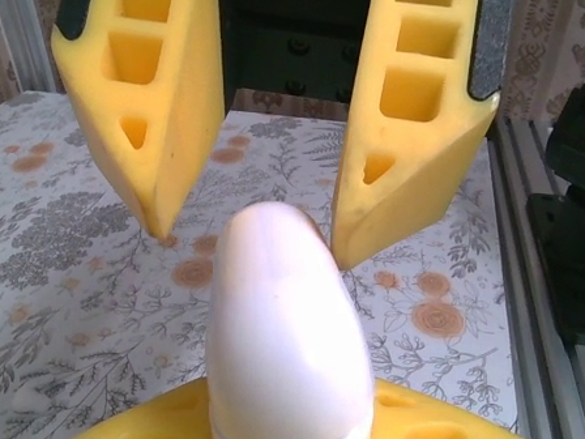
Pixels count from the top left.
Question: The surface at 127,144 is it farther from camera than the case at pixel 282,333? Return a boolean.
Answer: true

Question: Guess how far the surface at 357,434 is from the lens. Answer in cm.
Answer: 6.1

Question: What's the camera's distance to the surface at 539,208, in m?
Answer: 0.502

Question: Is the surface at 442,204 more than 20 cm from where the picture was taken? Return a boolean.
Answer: false

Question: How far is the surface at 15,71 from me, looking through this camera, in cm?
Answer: 80.7

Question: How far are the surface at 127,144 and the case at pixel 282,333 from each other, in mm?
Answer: 48

